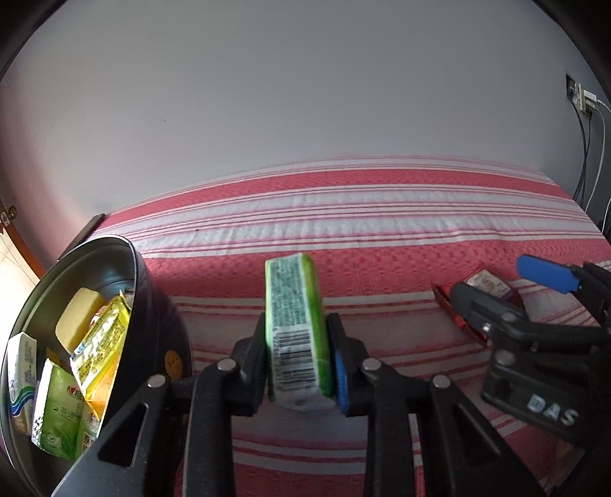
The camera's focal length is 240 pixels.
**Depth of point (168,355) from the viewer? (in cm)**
The depth is 10.9 cm.

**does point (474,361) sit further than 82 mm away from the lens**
Yes.

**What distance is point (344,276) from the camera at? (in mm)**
Roughly 177 mm from the viewpoint.

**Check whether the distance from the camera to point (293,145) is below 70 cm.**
Yes.

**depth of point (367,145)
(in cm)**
Looks like 32.5 cm.

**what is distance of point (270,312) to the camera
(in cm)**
Its depth is about 10.8 cm.

